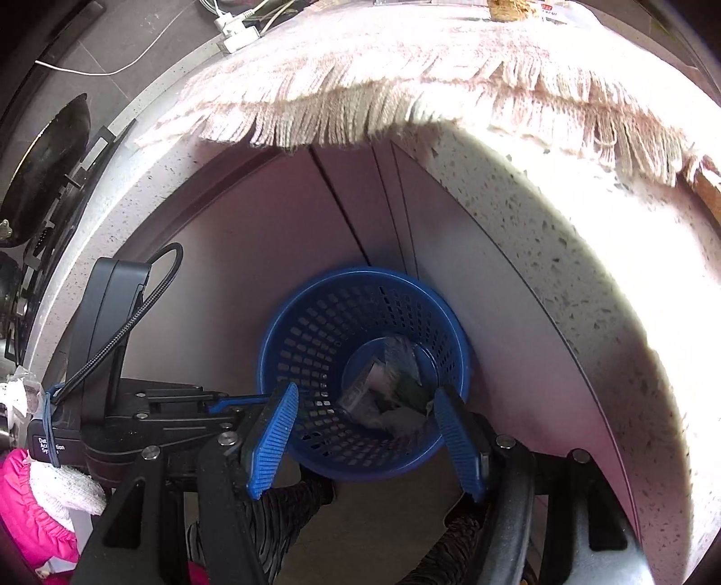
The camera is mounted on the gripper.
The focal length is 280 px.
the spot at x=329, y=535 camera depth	70.5 centimetres
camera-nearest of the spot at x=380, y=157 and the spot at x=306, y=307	The spot at x=380, y=157
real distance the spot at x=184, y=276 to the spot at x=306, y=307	16.9 centimetres
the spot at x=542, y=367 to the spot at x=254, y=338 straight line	39.2 centimetres
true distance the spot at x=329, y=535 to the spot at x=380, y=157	102.3 centimetres
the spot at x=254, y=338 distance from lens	41.4 centimetres
